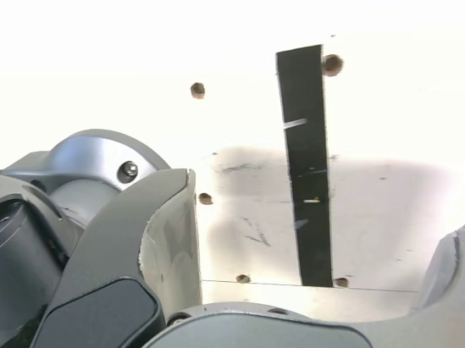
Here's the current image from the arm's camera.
Query: How far should the jaws open to grab the straight thin black strip? (Unit: centimetres) Leave out the unit.
Result: 1.9
Query: What's the depth to the straight thin black strip? (Unit: centimetres) Leave out the unit.
Result: 15.3
